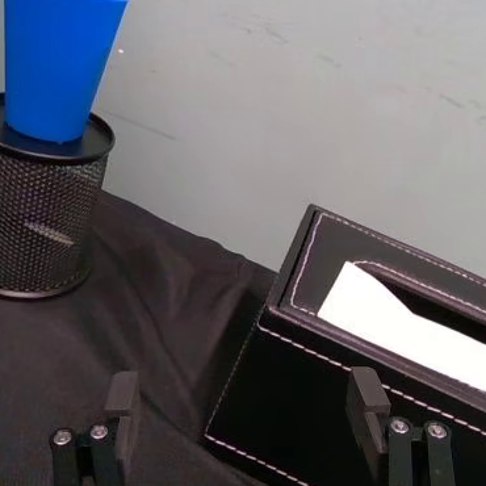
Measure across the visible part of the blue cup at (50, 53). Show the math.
Actual size ~ 5.0 cm
Endpoints: (5, 40), (103, 70)
Size in pixels = sqrt((103 - 5)**2 + (70 - 40)**2) = 102 px
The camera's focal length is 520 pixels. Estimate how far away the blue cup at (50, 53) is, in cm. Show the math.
Depth = focal length * actual size / size in pixels = 520 * 5.0 / 102 = 25.5 cm
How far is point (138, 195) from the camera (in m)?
0.792
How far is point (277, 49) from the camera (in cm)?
64.3
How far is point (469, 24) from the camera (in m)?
0.569
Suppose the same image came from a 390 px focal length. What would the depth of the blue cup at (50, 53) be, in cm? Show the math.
Depth = focal length * actual size / size in pixels = 390 * 5.0 / 102 = 19.1 cm
